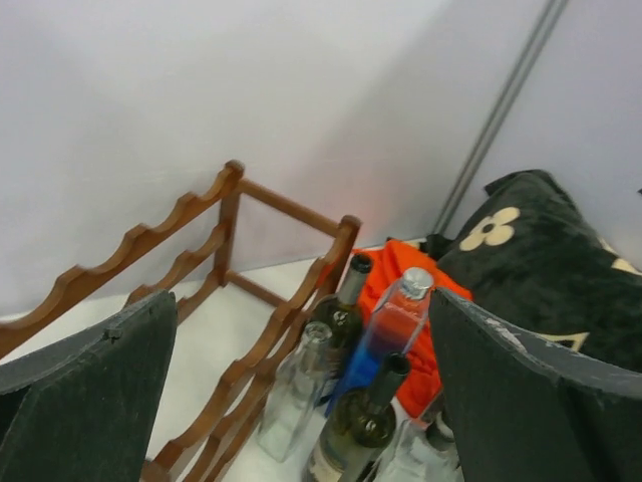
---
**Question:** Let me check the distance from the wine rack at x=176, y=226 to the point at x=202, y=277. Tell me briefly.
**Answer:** Around 269 mm.

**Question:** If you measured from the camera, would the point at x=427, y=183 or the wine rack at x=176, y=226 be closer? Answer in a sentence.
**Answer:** The wine rack at x=176, y=226 is in front.

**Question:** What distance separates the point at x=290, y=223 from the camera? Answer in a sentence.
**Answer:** I'd say 881 mm.

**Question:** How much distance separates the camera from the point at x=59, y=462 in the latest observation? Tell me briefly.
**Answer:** About 75 mm from the camera.

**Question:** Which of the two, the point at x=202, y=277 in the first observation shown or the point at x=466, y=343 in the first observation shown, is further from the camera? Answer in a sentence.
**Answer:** The point at x=202, y=277 in the first observation shown sits farther back.

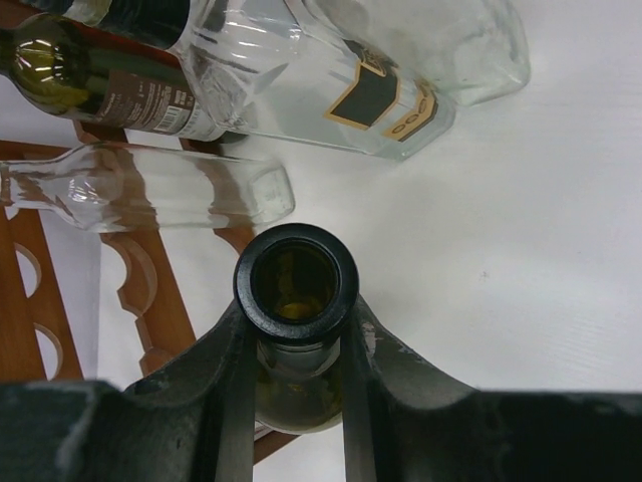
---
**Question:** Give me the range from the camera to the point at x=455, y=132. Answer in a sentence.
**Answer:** I'd say 328 mm.

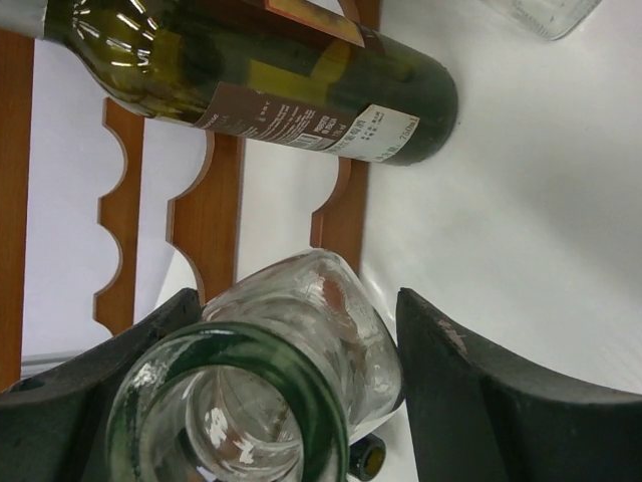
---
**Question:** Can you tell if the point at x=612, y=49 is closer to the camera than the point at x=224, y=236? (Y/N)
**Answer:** Y

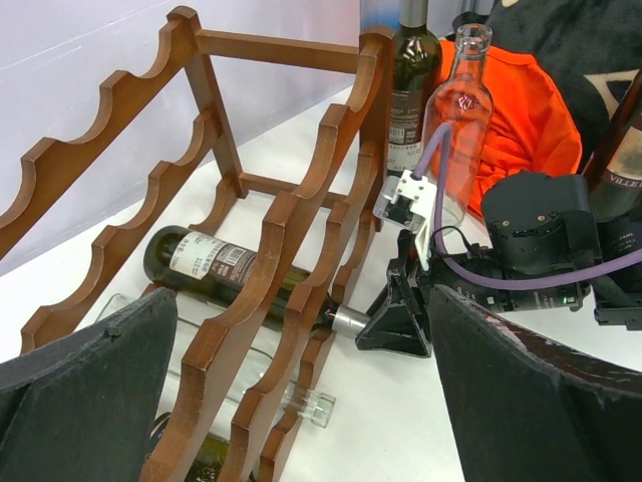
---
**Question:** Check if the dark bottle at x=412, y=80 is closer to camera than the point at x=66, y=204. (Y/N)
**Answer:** Y

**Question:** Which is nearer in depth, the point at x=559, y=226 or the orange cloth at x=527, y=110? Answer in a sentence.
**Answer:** The closer one is the point at x=559, y=226.

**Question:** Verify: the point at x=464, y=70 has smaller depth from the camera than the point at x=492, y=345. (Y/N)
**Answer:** N

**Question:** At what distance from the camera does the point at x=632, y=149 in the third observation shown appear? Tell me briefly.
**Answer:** Estimated at 204 mm.

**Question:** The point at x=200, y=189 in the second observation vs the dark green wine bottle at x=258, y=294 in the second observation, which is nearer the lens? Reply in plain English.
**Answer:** The dark green wine bottle at x=258, y=294 in the second observation.

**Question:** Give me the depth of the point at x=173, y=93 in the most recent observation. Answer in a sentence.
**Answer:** I'd estimate 605 mm.

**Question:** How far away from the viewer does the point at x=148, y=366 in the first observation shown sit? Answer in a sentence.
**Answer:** It's 119 mm away.

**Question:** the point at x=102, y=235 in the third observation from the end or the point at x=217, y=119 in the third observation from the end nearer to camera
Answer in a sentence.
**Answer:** The point at x=217, y=119 in the third observation from the end is closest.

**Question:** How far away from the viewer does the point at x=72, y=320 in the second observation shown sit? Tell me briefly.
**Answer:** 634 mm.

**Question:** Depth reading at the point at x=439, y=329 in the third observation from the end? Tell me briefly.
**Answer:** Around 344 mm.

